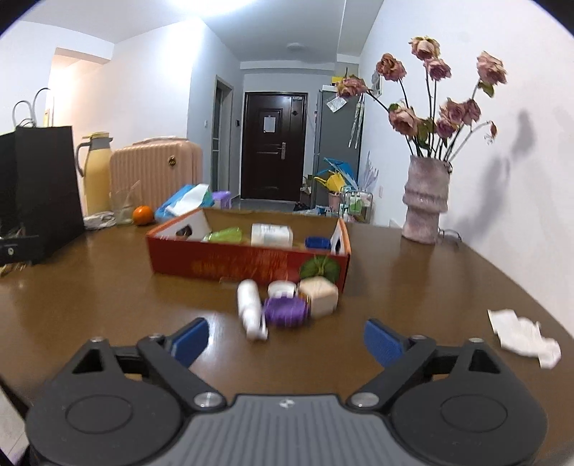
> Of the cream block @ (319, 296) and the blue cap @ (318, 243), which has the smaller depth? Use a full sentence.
The cream block @ (319, 296) and the blue cap @ (318, 243) differ in depth, and the closer of them is the cream block.
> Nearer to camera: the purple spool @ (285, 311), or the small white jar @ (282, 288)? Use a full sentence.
The nearer to the camera, of the purple spool @ (285, 311) and the small white jar @ (282, 288), is the purple spool.
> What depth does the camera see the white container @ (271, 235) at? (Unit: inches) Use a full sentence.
From where the picture was taken, the white container @ (271, 235) is about 20.8 inches away.
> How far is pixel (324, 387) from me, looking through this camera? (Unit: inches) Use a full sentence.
The range from the camera to pixel (324, 387) is 9.2 inches.
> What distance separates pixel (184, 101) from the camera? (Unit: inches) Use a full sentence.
The distance between the lens and pixel (184, 101) is 97.2 inches.
